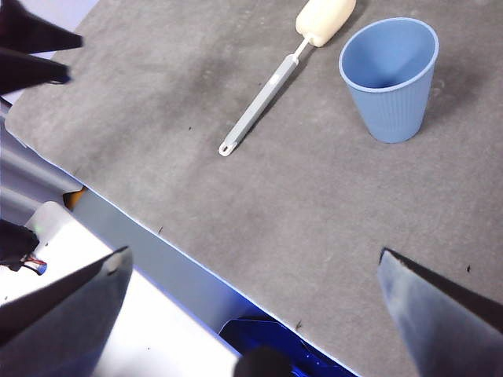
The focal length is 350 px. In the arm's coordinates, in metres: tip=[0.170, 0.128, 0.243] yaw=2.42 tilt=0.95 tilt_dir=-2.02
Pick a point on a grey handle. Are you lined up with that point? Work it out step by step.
Grey handle: pixel (291, 62)
Where the gripper would land, going straight down: (344, 338)
Offset right in the image ≈ -0.025 m
Offset up in the image ≈ 0.334 m
Image right, in the arm's axes = (cos(yaw), sin(yaw)) = (cos(2.42), sin(2.42)) = (-0.751, 0.661)
Image up, in the arm's axes = (-sin(yaw), cos(yaw)) = (-0.661, -0.751)
Move = offset right · image right + offset up · image up = -0.025 · (-0.751, 0.661) + 0.334 · (-0.661, -0.751) = (-0.202, -0.267) m
Goal = tip + move = (0.170, 0.128) + (-0.202, -0.267) = (-0.032, -0.139) m
Distance to move = √((-0.202)² + (-0.267)²) = 0.335 m
Lined up (within 0.02 m)? 0.335 ≥ 0.02, so no
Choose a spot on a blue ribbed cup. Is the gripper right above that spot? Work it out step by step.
Blue ribbed cup: pixel (387, 60)
Where the gripper would land, going straight down: (344, 338)
Offset right in the image ≈ 0.081 m
Offset up in the image ≈ 0.241 m
Image right, in the arm's axes = (cos(yaw), sin(yaw)) = (cos(2.42), sin(2.42)) = (-0.751, 0.661)
Image up, in the arm's axes = (-sin(yaw), cos(yaw)) = (-0.661, -0.751)
Move = offset right · image right + offset up · image up = 0.081 · (-0.751, 0.661) + 0.241 · (-0.661, -0.751) = (-0.220, -0.127) m
Goal = tip + move = (0.170, 0.128) + (-0.220, -0.127) = (-0.050, 0.001) m
Distance to move = √((-0.220)² + (-0.127)²) = 0.254 m
Lined up (within 0.02 m)? 0.254 ≥ 0.02, so no
